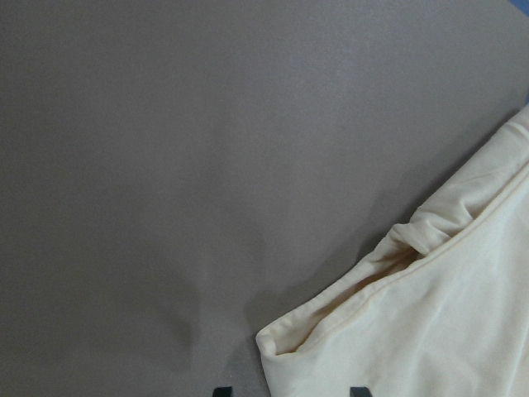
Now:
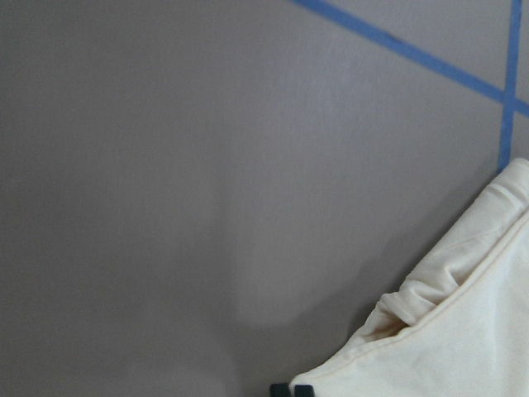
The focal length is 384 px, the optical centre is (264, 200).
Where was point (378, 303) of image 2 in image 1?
[389, 232]
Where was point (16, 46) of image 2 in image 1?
out of view
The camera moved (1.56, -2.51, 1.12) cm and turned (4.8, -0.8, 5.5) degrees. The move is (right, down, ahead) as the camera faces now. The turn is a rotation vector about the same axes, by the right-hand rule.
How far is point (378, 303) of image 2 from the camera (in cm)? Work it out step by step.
Match in image 1: (389, 232)
Lens distortion: small
With the camera's turn undone = (389, 232) rotated by (-4.8, 0.8, -5.5) degrees = (400, 252)
Shift in y = 252 - 303 = -51 px
Pixels from centre = 252 - 200 = 52 px
Depth = (focal length * move down - pixels from centre * move ahead) / shift = (384 * (-2.51) - 52 * 1.12) / (-51) = (-963.84 - 58.24) / (-51) = -1022.08 / (-51) = 20.0 cm
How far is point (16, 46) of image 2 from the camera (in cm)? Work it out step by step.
Match in image 1: out of view, so can't triangulate
Depth by eye ~ 16.2 cm
